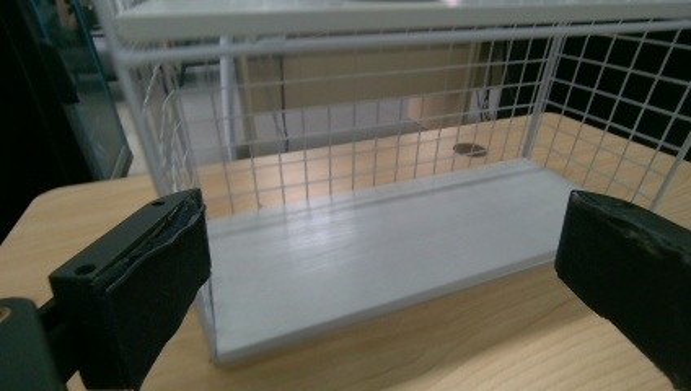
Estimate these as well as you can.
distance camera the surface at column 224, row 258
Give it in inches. Close to 11.9 inches.
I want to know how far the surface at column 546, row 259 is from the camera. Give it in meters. It's about 0.309 meters away.
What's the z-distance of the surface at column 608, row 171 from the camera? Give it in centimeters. 47.3 centimeters, roughly.
